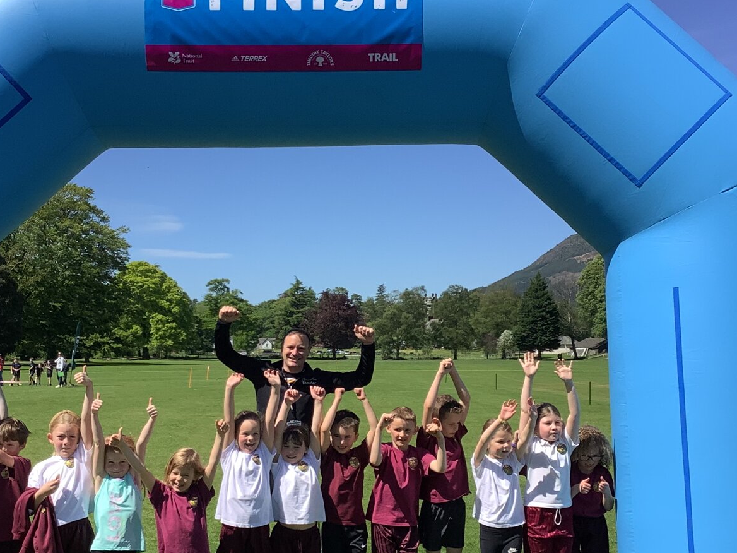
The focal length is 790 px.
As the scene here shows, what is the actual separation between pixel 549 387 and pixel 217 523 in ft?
76.7

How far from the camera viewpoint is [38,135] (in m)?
5.28

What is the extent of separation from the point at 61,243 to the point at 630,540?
169 feet

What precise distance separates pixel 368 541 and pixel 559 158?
4984mm

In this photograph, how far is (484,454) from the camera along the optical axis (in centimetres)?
538

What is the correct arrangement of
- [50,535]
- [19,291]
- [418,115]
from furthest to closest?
1. [19,291]
2. [418,115]
3. [50,535]

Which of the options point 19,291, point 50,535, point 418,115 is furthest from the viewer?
point 19,291

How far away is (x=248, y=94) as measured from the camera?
5.36 metres

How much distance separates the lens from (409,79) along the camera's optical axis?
5.35 m

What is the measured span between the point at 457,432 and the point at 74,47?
361 centimetres

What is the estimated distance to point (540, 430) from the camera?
538cm

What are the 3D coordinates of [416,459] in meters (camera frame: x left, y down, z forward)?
(-0.32, 1.24, 5.30)

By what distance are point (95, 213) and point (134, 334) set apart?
13504mm

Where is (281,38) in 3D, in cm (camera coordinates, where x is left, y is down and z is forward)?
(57, -152, 521)

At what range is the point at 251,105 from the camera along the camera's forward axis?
17.8 feet

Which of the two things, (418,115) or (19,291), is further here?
(19,291)

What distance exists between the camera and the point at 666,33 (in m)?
5.14

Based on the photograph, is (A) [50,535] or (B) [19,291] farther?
(B) [19,291]

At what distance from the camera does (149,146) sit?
19.0 feet

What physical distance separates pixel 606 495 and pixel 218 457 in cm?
280

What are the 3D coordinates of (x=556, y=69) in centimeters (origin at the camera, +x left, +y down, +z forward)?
(-119, -130, 516)

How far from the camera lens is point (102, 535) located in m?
4.62

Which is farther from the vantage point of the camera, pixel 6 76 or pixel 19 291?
pixel 19 291
